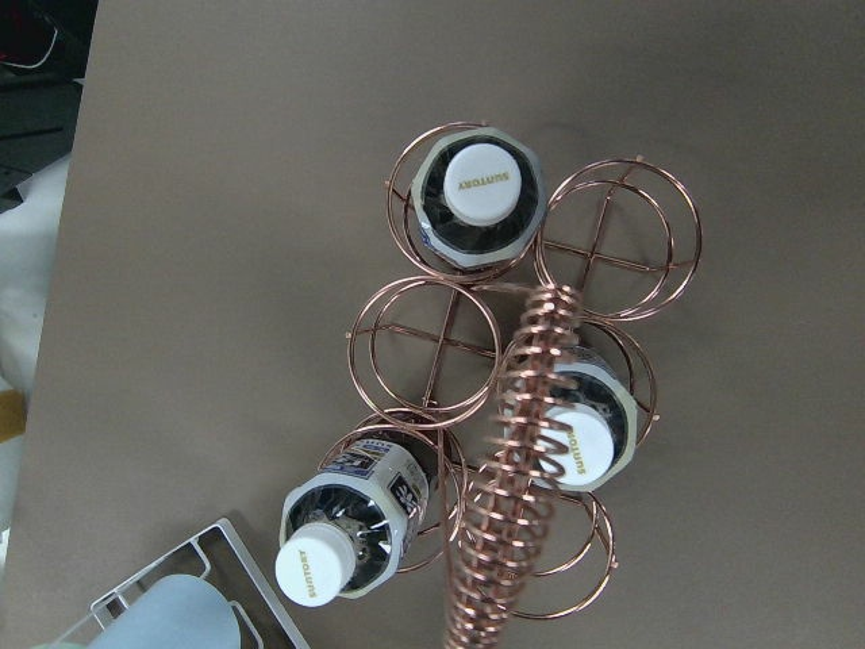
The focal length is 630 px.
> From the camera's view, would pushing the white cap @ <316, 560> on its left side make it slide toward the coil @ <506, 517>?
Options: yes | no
yes
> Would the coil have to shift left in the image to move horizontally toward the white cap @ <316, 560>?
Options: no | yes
yes
